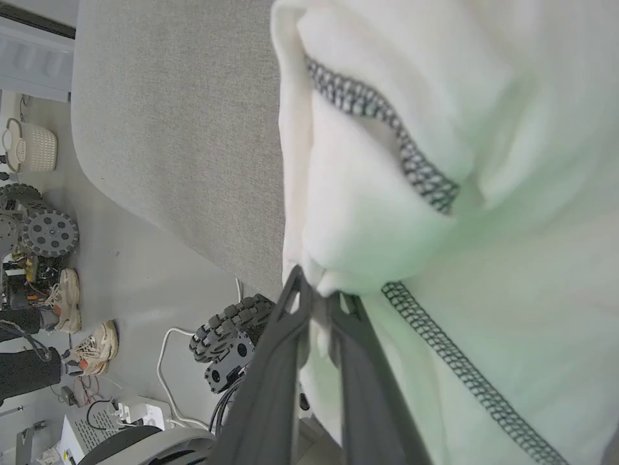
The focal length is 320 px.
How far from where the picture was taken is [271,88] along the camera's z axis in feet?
0.715

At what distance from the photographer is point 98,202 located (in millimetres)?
1239

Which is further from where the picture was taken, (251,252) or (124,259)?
(124,259)

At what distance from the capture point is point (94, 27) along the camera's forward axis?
0.408 m

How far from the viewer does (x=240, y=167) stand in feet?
0.827

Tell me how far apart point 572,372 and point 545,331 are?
22 mm

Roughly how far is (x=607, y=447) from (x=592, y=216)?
0.114m

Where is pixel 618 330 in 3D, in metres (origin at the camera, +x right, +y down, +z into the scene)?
(0.125, 0.039, 0.118)

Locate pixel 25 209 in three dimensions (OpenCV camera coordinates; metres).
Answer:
(-1.258, -0.102, 1.405)

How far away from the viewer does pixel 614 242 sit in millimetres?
115

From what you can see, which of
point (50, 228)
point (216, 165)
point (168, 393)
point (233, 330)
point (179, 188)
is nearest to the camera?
point (216, 165)

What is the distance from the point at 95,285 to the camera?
51.77 inches

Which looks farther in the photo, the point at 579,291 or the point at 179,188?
the point at 179,188

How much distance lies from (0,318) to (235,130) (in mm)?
1568

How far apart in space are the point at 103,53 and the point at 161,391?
40.01 inches

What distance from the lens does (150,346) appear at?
1.070 m

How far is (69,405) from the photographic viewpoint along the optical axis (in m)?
1.425

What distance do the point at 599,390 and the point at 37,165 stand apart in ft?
6.209

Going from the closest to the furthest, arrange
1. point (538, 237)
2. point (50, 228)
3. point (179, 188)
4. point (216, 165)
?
1. point (538, 237)
2. point (216, 165)
3. point (179, 188)
4. point (50, 228)

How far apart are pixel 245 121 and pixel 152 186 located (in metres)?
0.182

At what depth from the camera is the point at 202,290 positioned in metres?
0.877

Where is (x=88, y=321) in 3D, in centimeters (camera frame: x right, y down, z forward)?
(-96.9, 39.2, 139.9)

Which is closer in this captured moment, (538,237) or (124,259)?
(538,237)
